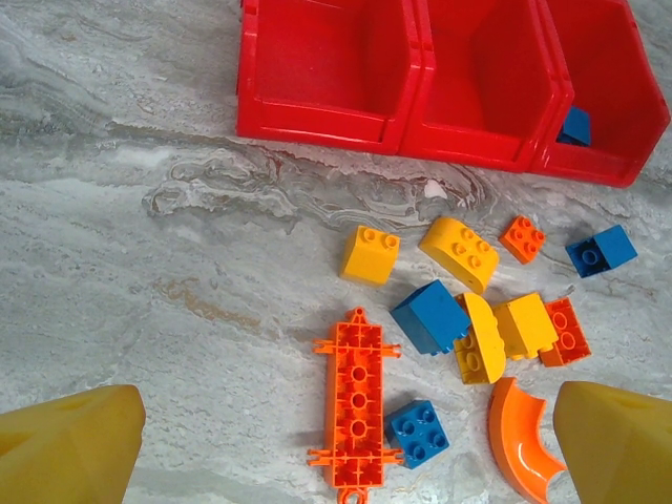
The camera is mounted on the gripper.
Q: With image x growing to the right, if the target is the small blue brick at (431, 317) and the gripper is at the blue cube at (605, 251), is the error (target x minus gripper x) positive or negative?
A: Negative.
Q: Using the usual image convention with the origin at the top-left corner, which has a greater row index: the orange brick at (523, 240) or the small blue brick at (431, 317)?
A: The small blue brick.
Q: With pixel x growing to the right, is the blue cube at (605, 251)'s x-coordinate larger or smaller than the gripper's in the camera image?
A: Larger.
